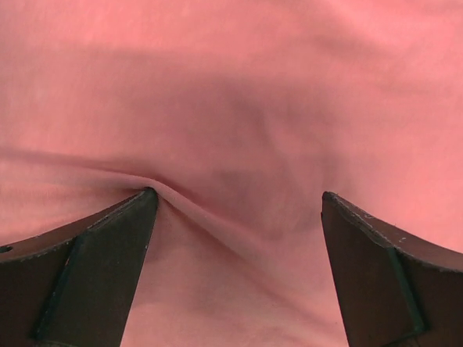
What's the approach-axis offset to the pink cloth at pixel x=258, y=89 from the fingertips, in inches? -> 1.9 inches.
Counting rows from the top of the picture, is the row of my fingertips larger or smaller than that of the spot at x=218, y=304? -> Smaller.
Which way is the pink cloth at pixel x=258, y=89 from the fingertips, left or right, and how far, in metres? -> Right: 0.010 metres.
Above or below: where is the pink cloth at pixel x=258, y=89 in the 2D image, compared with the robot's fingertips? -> Above.
